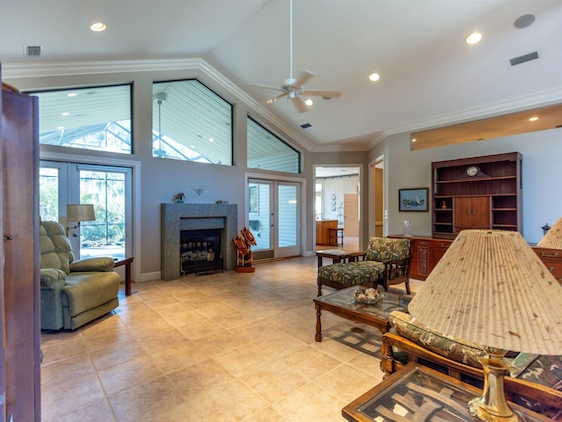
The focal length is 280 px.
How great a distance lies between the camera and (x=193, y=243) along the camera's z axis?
583cm

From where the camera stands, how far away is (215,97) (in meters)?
6.32

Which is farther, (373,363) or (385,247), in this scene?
(385,247)

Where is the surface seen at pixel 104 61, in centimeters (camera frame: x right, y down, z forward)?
(-290, -244, 452)

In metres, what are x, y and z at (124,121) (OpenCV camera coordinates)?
(-2.83, -1.63, 5.02)

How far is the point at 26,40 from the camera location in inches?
128

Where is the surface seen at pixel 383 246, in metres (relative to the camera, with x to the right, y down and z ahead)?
(1.59, 0.55, 4.47)

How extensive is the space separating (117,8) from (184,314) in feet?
12.3

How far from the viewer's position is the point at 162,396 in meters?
1.97

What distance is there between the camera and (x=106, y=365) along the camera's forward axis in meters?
2.35

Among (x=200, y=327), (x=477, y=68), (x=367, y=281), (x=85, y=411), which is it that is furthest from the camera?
(x=477, y=68)

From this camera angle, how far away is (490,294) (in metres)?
0.73

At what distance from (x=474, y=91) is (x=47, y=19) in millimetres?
5983

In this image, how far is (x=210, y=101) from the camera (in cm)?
625

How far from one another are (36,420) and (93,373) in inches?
57.3

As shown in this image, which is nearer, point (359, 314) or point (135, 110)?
point (359, 314)

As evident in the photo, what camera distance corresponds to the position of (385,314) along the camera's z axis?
8.19 ft

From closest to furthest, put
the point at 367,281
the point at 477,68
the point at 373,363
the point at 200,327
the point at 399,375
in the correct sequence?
the point at 399,375, the point at 373,363, the point at 200,327, the point at 367,281, the point at 477,68

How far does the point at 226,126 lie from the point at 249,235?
8.47 ft

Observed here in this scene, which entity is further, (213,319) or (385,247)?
(385,247)

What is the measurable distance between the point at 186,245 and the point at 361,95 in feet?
14.9

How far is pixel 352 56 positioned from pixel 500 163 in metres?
3.06

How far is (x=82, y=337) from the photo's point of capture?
2843mm
